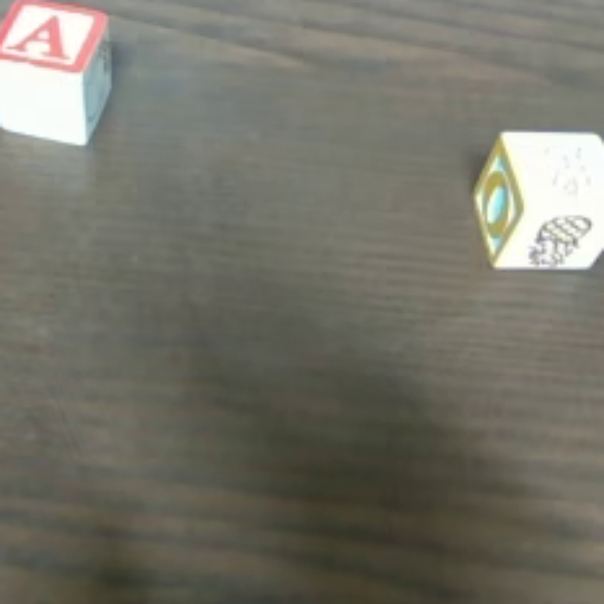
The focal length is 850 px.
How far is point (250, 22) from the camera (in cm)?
31.3
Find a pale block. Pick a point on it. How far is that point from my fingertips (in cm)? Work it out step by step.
Where the fingertips would meet: pixel (219, 561), depth ≈ 9.5 cm
Pale block: pixel (50, 50), depth ≈ 25.1 cm
Ahead = object depth - fingertip depth = 25.1 - 9.5 = 15.6 cm
Right of the fingertips ≈ -5.2 cm
Down from the fingertips ≈ -9.7 cm
Straight-line distance = √(ahead² + right² + down²) = √(15.6² + (-5.2)² + (-9.7)²) = 19.1 cm
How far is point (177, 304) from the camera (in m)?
0.24
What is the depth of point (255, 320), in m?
0.24
